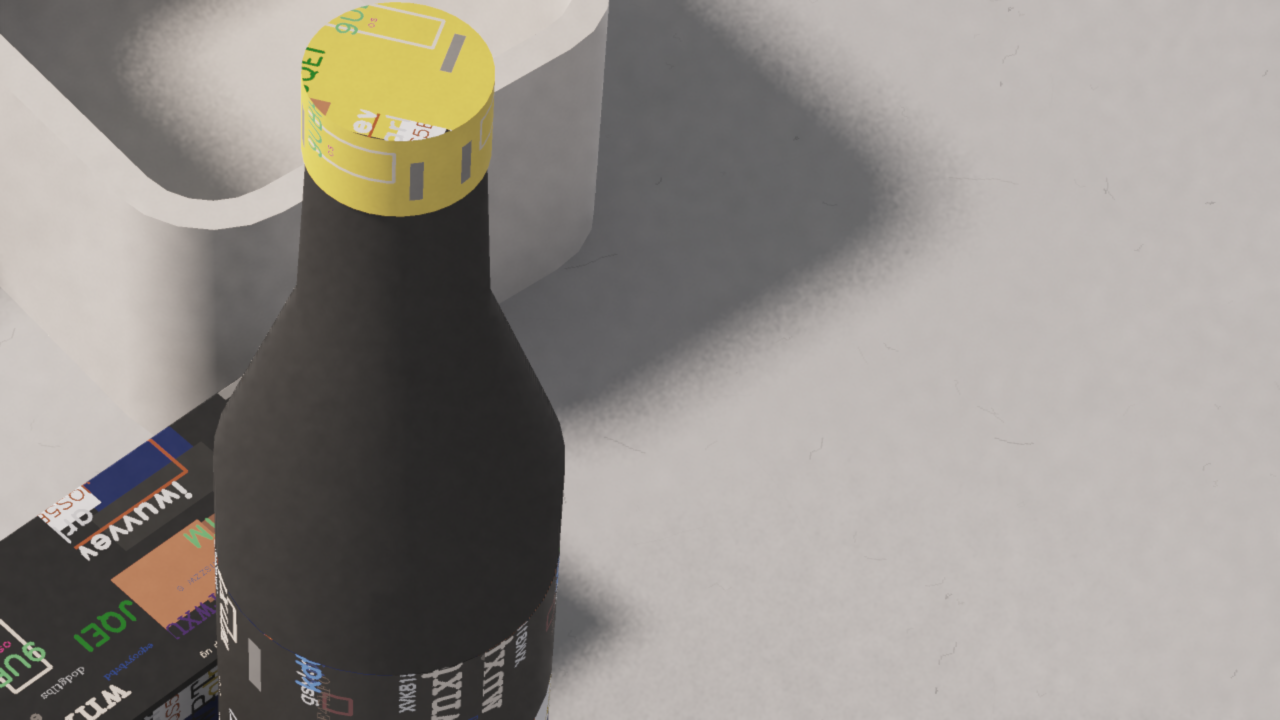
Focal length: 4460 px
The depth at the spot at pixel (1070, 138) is 1009 mm.
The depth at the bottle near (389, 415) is 723 mm.
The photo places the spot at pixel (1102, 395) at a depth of 959 mm.
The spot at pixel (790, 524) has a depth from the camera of 931 mm.
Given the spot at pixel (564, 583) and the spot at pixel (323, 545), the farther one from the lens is the spot at pixel (564, 583).
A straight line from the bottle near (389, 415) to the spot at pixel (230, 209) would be 174 mm long.
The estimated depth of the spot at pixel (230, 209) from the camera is 887 mm.
